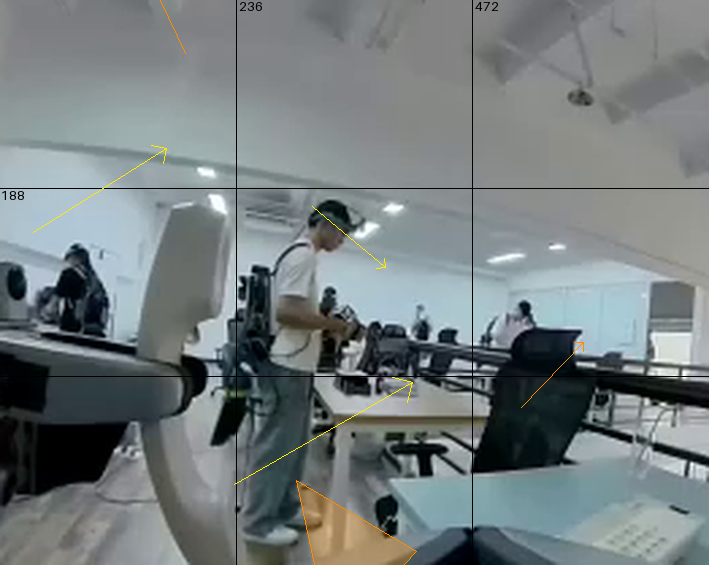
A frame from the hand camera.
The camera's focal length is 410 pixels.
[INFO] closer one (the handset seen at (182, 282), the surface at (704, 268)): The handset seen at (182, 282)
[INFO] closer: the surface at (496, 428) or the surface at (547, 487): The surface at (547, 487)
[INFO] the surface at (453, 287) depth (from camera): 5.9m
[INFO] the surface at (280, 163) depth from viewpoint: 3.5m
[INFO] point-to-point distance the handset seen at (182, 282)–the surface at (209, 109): 3.7m
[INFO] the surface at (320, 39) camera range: 3.6m
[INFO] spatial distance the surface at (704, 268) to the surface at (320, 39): 5.6m
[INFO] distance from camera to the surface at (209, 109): 3.4m
